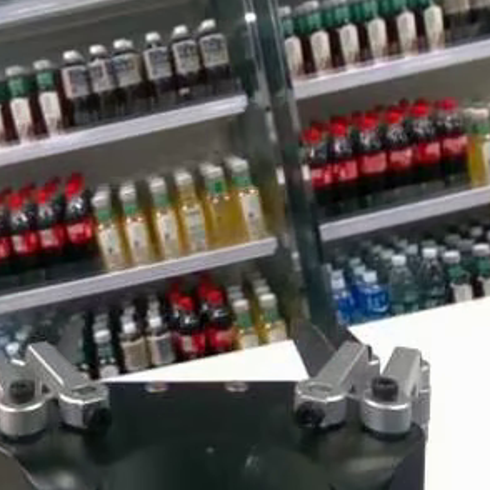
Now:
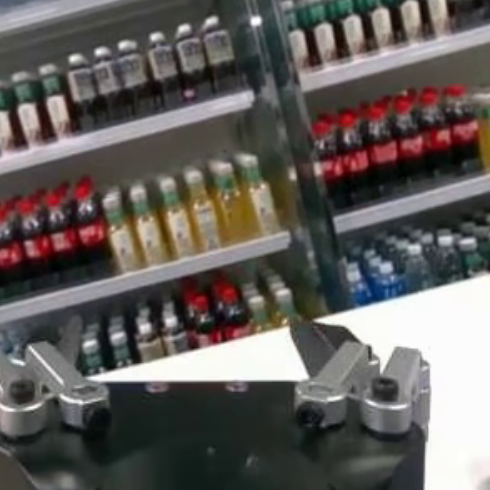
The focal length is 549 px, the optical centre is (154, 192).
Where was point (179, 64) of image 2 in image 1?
[173, 65]
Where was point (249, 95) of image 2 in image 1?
[242, 100]
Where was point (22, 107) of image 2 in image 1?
[15, 101]
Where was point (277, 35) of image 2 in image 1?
[272, 41]
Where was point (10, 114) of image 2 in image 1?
[3, 108]
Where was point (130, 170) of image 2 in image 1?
[122, 169]
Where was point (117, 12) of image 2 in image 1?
[114, 9]
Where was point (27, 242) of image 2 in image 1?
[15, 237]
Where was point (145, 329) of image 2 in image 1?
[130, 328]
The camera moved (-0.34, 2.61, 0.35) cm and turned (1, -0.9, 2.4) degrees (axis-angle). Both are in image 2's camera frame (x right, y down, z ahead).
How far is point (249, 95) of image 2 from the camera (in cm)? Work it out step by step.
Match in image 1: (242, 100)
Lens distortion: small
Without the rotation = (242, 100) rotated by (-1, 0.9, -2.4) degrees = (247, 106)
Shift in y = 106 − 95 = 11 px
Pixels from centre = 106 − 192 = -86 px
Depth = (focal length × move down − pixels from centre × move ahead) / shift = (549 × 2.61 − (-86) × 0.35) / 11 = (1432.89 − (-30.1)) / 11 = 1462.99 / 11 = 133.0 cm
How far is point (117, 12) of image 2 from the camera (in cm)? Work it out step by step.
Match in image 1: (114, 9)
Lens distortion: small
Without the rotation = (114, 9) rotated by (-1, 0.9, -2.4) degrees = (115, 21)
Shift in y = 21 − 12 = 9 px, too small to triangulate
Estimated depth ≈ 147.4 cm
